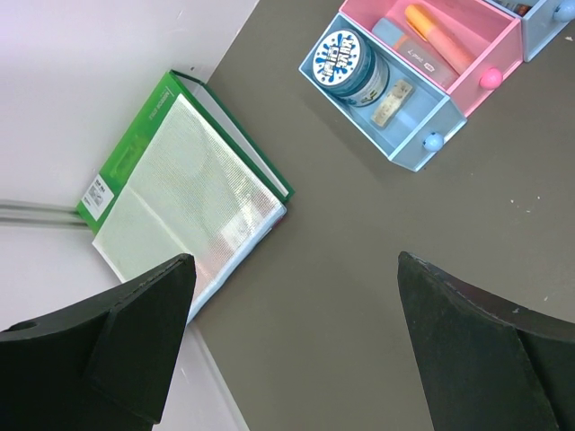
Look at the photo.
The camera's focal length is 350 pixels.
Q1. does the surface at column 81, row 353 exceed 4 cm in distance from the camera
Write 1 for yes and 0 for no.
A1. 1

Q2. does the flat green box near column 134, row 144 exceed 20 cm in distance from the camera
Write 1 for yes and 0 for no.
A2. 1

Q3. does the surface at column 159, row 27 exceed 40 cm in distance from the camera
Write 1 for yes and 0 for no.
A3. 1

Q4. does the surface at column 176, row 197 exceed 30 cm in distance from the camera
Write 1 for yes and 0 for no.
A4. 1

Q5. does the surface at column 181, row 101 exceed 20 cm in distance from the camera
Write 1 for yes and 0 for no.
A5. 1

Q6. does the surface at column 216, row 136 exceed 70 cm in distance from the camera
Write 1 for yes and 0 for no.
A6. 0

